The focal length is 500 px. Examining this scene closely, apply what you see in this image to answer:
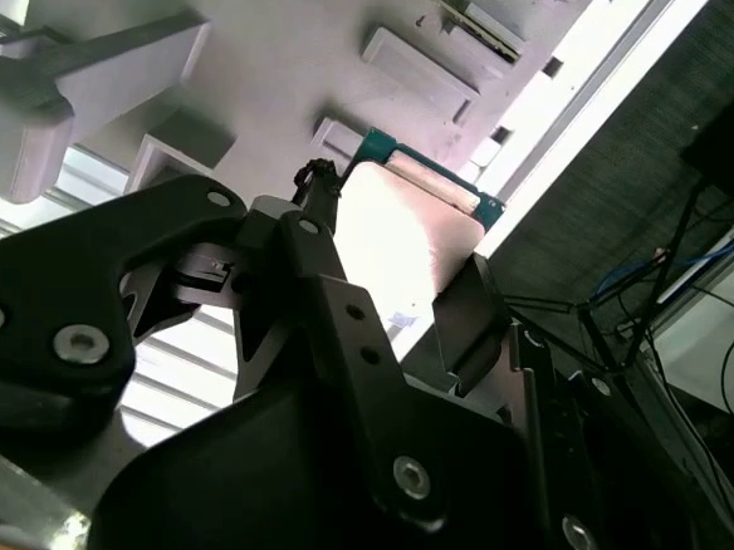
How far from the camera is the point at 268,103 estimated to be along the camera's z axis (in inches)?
9.74

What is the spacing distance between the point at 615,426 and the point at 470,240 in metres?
0.063

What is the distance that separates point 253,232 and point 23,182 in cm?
6.6

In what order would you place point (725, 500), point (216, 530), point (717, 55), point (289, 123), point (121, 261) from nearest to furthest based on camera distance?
point (216, 530) < point (121, 261) < point (289, 123) < point (725, 500) < point (717, 55)

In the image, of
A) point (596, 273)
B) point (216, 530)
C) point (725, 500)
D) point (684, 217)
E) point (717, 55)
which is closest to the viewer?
point (216, 530)

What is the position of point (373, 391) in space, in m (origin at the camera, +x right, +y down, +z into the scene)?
(0.001, 0.017, 0.074)

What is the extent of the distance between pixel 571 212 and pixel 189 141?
1114 mm

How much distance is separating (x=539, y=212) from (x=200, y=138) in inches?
42.18

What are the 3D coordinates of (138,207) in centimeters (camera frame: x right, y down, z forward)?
(-4.3, -1.3, 9.2)

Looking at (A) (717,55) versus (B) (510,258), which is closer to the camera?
(A) (717,55)

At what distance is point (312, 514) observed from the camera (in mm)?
62

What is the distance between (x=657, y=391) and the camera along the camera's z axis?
107.5 centimetres

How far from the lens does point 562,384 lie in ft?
0.348

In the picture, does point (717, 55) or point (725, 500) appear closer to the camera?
point (725, 500)

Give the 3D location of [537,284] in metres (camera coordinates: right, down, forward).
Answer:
(0.444, 0.024, 1.304)

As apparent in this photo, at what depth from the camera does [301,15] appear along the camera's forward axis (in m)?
0.225

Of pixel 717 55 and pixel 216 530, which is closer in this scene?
pixel 216 530

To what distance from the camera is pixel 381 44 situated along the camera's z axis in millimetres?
219

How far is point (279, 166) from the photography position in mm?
266

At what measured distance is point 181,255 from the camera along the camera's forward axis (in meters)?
0.099

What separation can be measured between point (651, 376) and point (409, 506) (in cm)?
119.6

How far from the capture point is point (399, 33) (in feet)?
0.747

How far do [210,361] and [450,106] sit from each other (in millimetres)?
241
